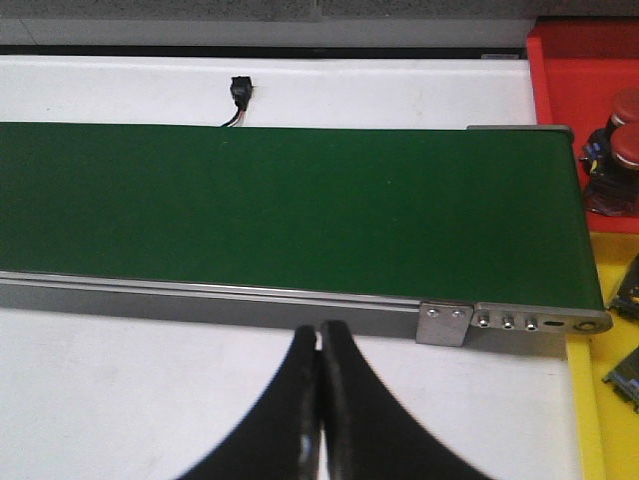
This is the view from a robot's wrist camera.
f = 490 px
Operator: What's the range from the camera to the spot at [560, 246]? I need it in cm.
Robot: About 32.3cm.
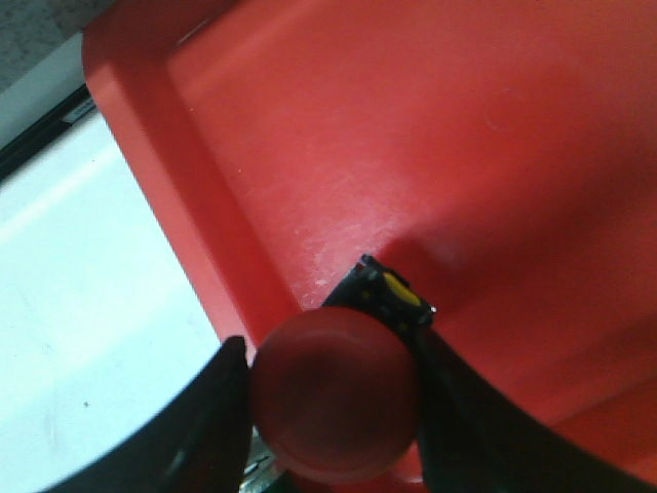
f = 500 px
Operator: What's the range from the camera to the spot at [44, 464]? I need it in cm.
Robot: About 25.1cm.
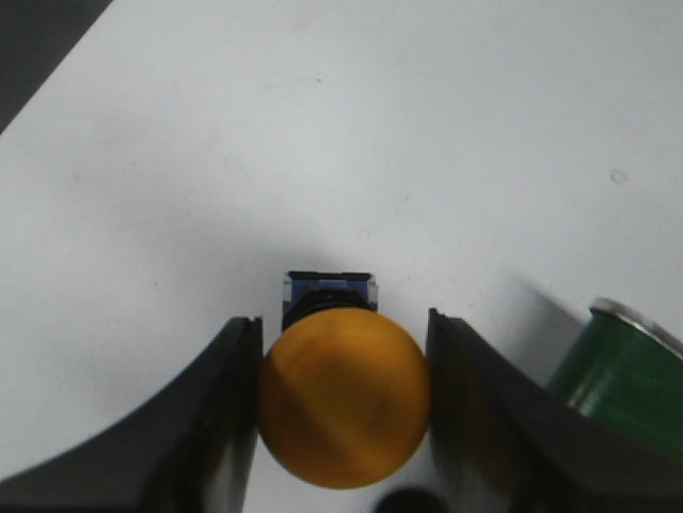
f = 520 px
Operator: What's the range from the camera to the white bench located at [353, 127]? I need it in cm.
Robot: About 23.9cm.
